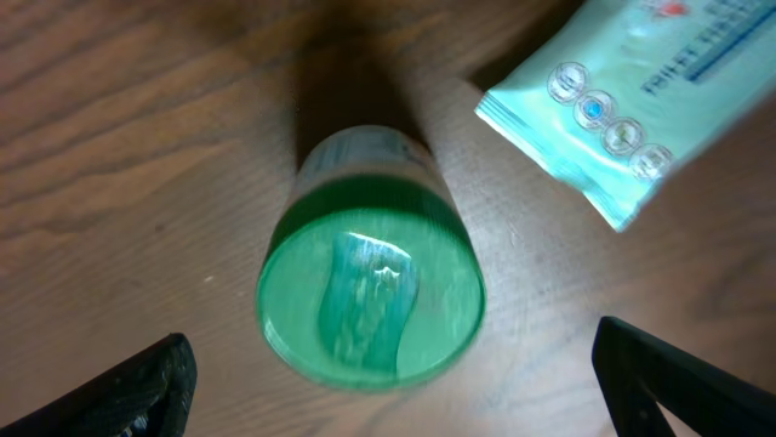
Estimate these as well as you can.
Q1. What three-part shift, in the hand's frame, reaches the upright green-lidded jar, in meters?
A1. Looks like 0.004m left, 0.010m up and 0.018m forward.

